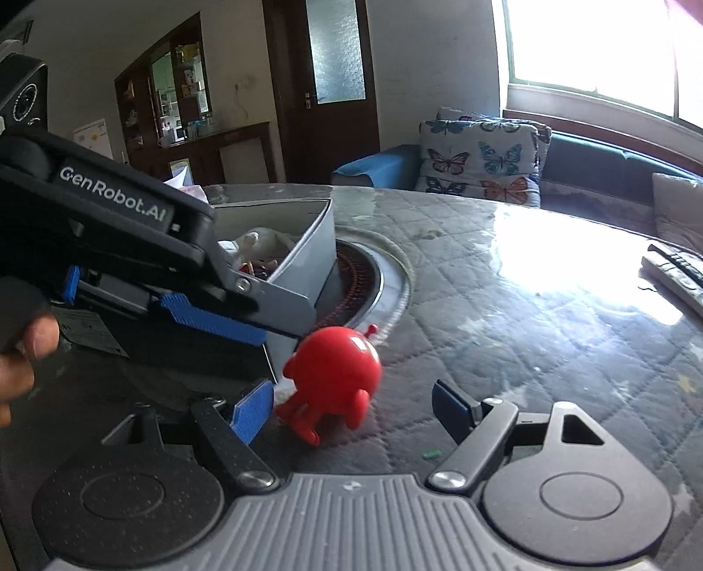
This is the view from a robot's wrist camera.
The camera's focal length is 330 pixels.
Of the two, pixel (210, 271) and pixel (125, 105), the one nearest the camera is pixel (210, 271).
Of pixel (304, 423) and pixel (195, 99), the more remote from the camera is pixel (195, 99).
Pixel (490, 427) sits 75 mm from the camera.
The camera is separated from pixel (627, 353) by 187 mm.
Measured point to point, pixel (490, 427) and pixel (627, 353) are 214 mm apart.
Pixel (506, 388) lies at roughly 185 mm from the camera.
